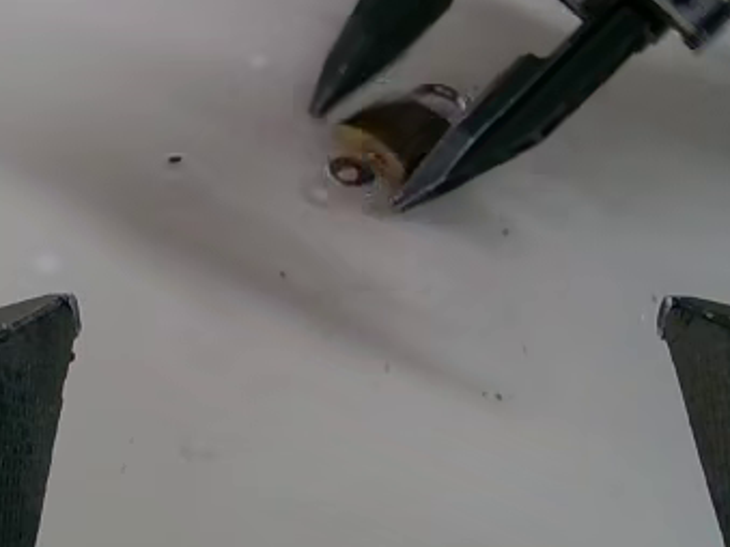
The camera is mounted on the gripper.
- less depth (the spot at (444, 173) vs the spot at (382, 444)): The spot at (382, 444)
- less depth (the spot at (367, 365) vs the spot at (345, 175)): The spot at (367, 365)
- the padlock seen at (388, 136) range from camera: 8.9 inches
